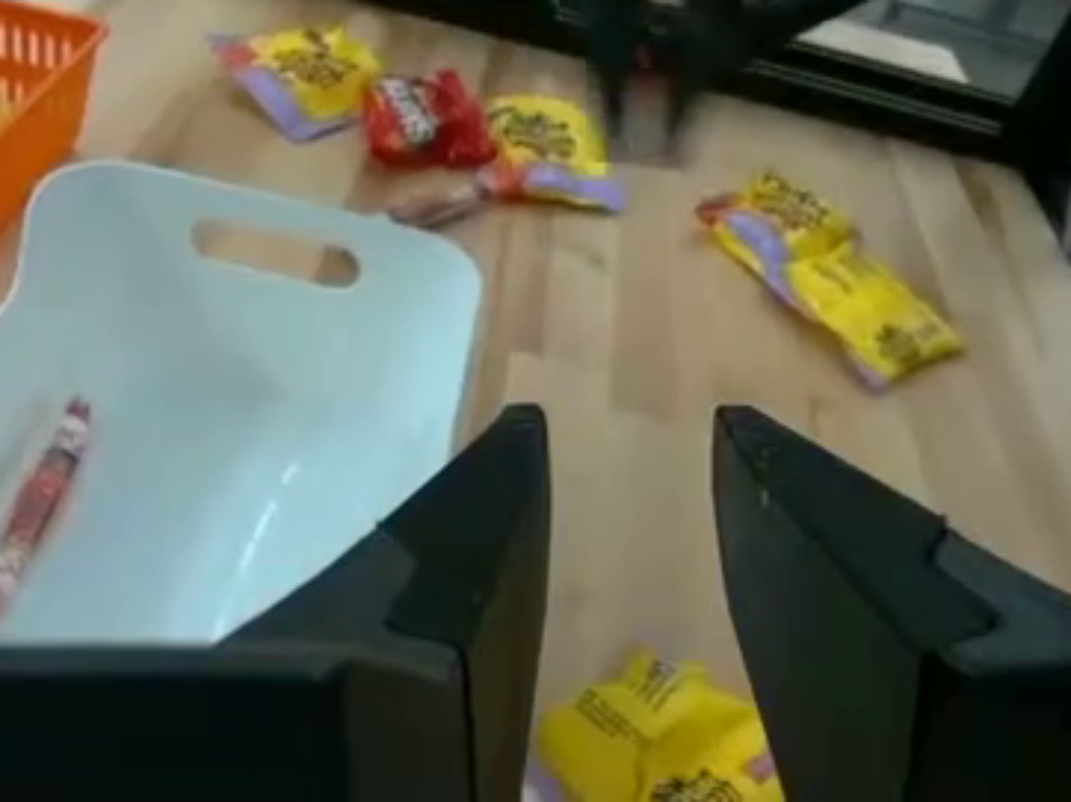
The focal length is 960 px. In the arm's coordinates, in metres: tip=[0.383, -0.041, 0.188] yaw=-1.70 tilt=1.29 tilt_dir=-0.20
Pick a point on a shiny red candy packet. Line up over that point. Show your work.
Shiny red candy packet: at (424, 116)
Spot straight below the gripper: below the picture
Error right in the picture ≈ -0.036 m
Error up in the picture ≈ 0.356 m
Picture right, in the arm's axes = (cos(yaw), sin(yaw)) = (cos(-1.70), sin(-1.70)) = (-0.129, -0.992)
Picture up, in the arm's axes = (-sin(yaw), cos(yaw)) = (0.992, -0.129)
Move = error right × picture right + error up × picture up = -0.036 × (-0.129, -0.992) + 0.356 × (0.992, -0.129) = (0.358, -0.010) m
Target = tip + move = (0.383, -0.041) + (0.358, -0.010) = (0.741, -0.051) m
Length of the move = √(0.358² + (-0.010)²) = 0.358 m
Already lined up (within 0.02 m)? 0.358 ≥ 0.02, so no
